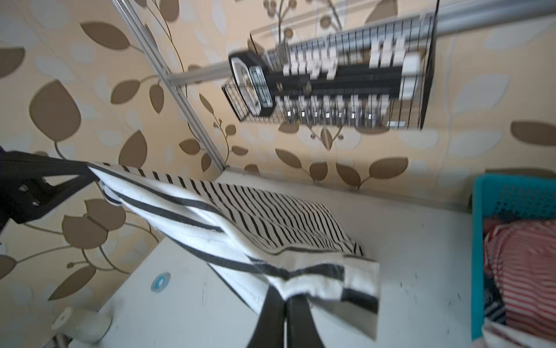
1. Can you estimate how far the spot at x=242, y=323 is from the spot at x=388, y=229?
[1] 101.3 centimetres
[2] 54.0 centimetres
2
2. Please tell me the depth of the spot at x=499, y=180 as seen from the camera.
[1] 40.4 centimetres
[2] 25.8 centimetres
1
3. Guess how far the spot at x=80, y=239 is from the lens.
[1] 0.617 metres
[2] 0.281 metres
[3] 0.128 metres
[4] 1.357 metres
1
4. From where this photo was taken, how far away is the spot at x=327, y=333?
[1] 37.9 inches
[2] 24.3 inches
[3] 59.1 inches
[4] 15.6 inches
4
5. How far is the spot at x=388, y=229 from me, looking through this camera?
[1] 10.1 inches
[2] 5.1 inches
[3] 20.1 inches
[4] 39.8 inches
3
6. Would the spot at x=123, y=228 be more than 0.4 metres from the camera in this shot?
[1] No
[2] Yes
2
